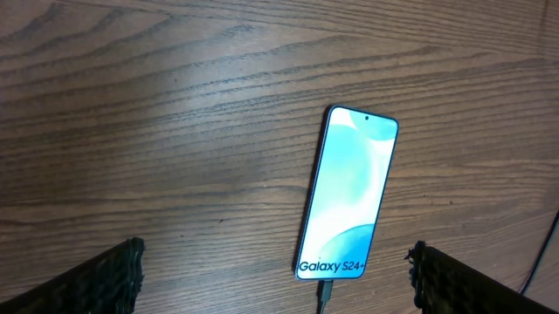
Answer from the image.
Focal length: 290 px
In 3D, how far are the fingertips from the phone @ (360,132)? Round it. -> 0.18 m.
